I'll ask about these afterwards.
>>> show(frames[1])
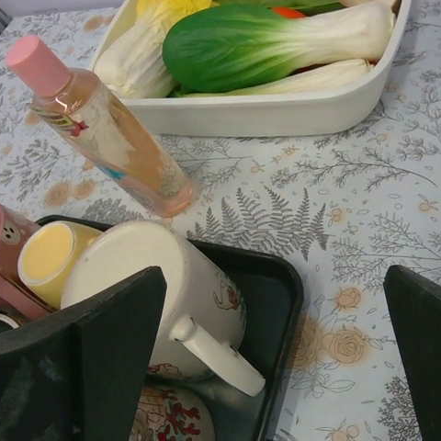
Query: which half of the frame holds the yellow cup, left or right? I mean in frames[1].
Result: left
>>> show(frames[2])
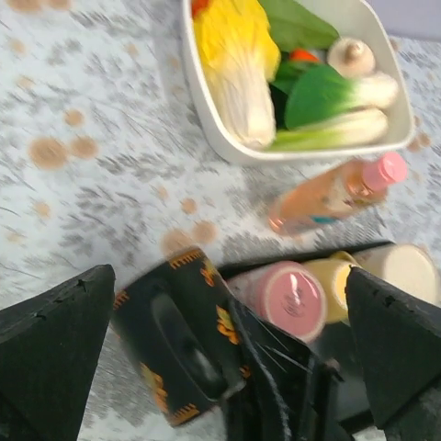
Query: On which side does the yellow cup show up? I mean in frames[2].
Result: right
